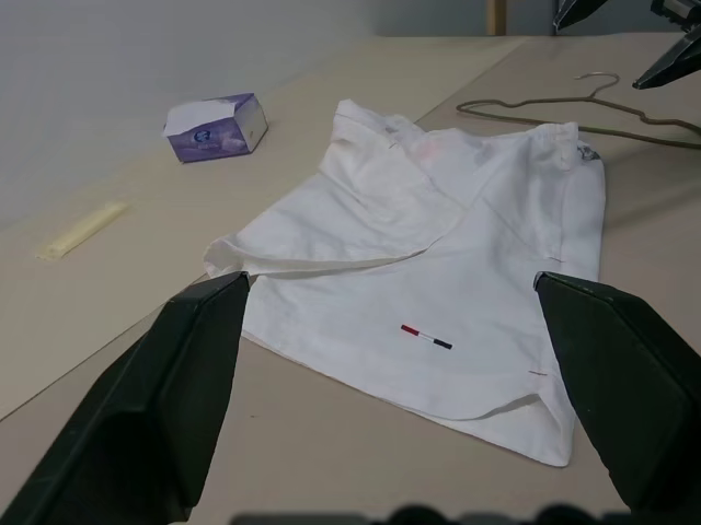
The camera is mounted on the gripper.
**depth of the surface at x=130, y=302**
39.1 centimetres.

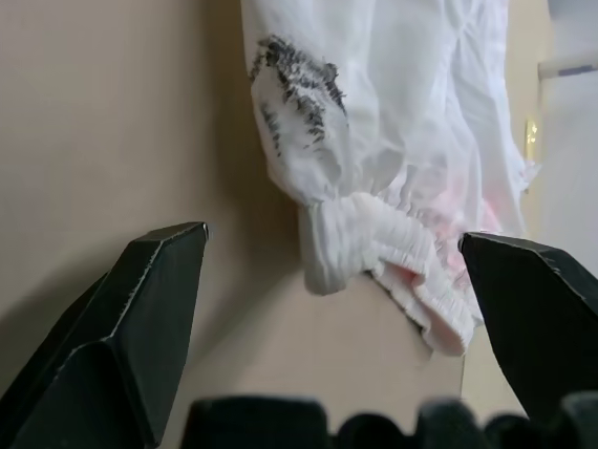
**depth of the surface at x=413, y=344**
23.6 centimetres.

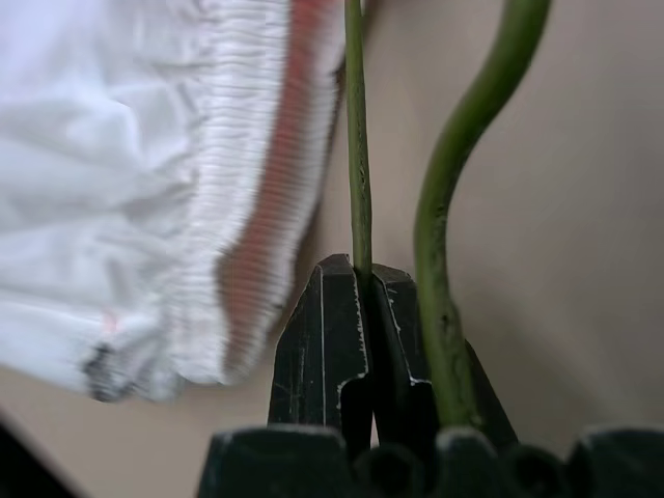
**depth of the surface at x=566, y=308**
11.2 centimetres.

